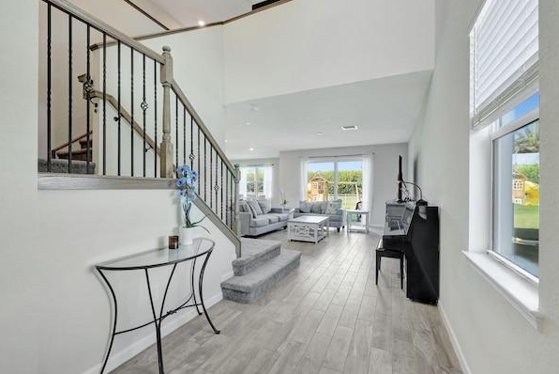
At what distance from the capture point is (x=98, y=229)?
61.8 inches

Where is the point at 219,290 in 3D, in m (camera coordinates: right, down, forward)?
(-0.66, 1.14, 2.76)

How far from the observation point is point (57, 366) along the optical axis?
1.37 meters

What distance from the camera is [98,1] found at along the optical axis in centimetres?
369

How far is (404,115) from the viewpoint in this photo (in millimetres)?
4676

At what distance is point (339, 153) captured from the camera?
28.2ft

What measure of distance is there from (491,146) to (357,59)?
2072 millimetres

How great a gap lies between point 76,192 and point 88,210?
0.13 meters

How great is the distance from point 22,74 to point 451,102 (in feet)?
8.96

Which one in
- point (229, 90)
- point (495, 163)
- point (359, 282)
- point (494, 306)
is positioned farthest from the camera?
point (229, 90)

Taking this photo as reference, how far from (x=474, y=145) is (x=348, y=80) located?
6.42 ft

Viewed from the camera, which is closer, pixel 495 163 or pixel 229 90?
pixel 495 163

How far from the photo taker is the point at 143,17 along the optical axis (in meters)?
4.07

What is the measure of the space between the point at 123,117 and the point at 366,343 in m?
3.29

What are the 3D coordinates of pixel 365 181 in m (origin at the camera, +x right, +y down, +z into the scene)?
(2.72, -0.16, 8.20)

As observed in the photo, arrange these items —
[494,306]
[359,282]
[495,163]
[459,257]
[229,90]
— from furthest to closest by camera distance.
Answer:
1. [229,90]
2. [359,282]
3. [459,257]
4. [495,163]
5. [494,306]

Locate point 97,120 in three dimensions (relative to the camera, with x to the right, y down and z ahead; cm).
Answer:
(-207, -75, 282)

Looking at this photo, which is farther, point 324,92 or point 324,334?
point 324,92

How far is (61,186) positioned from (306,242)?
4.95 metres

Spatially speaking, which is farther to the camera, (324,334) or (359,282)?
(359,282)

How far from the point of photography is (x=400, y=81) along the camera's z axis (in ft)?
10.3

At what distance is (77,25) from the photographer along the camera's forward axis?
3557mm

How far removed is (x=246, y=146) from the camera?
818 centimetres
